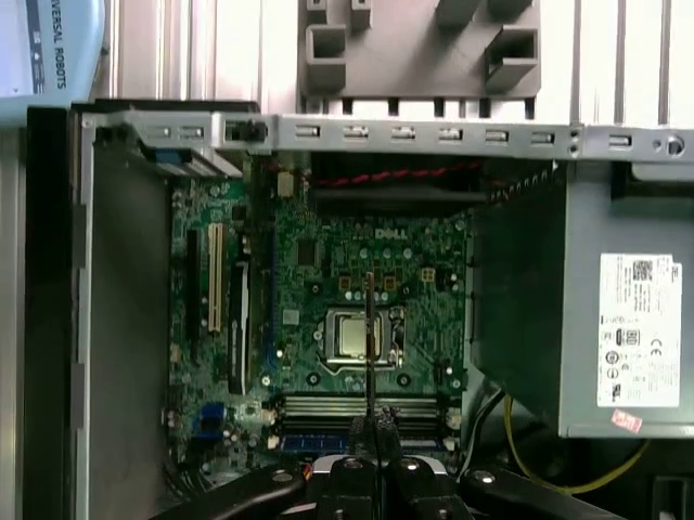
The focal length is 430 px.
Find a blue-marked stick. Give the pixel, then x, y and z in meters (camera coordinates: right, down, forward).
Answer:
(325, 442), at (-0.016, 0.141, 0.343)

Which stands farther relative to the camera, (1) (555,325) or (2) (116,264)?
(2) (116,264)

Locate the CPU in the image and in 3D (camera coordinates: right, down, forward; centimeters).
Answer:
(354,335), at (0.7, 5.7, 35.1)

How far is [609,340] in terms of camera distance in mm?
216

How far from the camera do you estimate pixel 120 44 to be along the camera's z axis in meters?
0.365

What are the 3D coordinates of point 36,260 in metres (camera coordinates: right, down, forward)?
(-0.143, -0.002, 0.197)

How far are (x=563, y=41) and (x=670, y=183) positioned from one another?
0.230 metres

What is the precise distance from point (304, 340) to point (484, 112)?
0.822 feet

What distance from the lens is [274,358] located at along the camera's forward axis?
0.355m

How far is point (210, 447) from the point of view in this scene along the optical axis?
350mm

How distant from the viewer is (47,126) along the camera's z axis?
19.5 cm

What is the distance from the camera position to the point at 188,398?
35.3 cm

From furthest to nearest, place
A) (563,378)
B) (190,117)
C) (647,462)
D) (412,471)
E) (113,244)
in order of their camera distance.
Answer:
(647,462)
(113,244)
(563,378)
(190,117)
(412,471)

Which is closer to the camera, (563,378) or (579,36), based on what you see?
(563,378)

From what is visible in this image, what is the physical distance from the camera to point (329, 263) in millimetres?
355

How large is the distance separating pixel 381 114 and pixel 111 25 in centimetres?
24.4

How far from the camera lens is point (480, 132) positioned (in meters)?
0.199

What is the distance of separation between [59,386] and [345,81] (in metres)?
0.291

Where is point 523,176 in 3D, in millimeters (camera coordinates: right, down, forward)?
(107, -54, 258)
